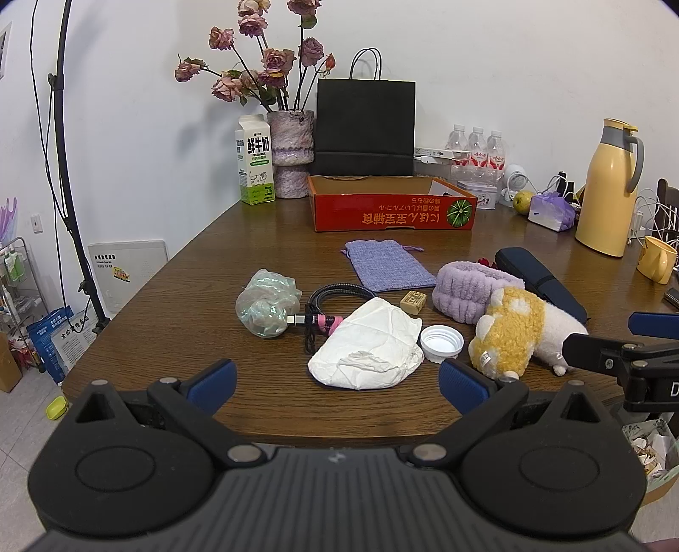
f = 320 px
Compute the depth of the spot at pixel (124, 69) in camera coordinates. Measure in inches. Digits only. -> 27.9
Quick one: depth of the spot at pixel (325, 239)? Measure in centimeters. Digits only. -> 54.1
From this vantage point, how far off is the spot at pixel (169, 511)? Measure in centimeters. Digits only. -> 3.8
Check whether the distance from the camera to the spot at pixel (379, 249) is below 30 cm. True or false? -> False
